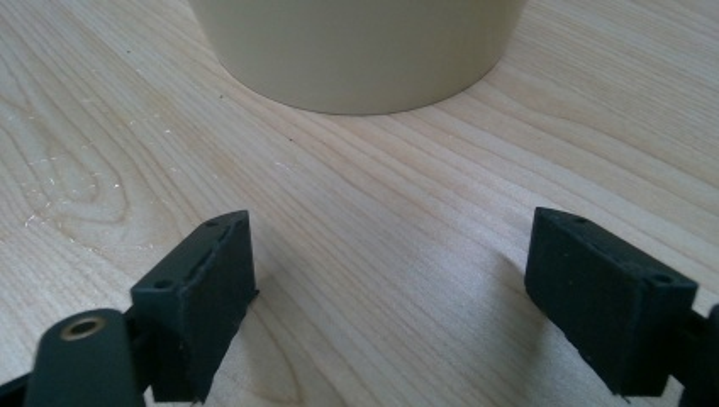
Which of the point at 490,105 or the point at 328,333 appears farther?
the point at 490,105

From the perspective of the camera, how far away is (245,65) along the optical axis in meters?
0.129

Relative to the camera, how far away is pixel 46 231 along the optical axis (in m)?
0.111

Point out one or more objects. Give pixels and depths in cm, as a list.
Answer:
- canister (356,51): 10.9 cm

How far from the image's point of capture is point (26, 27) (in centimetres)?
15.6

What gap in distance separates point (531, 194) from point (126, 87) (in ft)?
0.498

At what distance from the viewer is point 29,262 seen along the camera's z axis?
10.6 centimetres

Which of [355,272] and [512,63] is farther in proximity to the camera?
[512,63]

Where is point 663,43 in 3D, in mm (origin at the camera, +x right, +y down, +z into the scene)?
(128, -68, 153)

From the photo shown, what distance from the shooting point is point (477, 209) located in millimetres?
115

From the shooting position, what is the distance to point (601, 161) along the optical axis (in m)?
0.124

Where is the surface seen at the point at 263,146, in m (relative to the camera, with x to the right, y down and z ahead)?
(-0.032, -0.020, 0.127)

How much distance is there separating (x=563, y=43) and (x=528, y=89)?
0.034 meters

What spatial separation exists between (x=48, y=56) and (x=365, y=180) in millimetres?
140

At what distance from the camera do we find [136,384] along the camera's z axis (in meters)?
0.047

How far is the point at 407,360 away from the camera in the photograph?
9.4 cm

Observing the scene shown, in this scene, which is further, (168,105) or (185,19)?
(185,19)

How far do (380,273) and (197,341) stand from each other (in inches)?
2.14
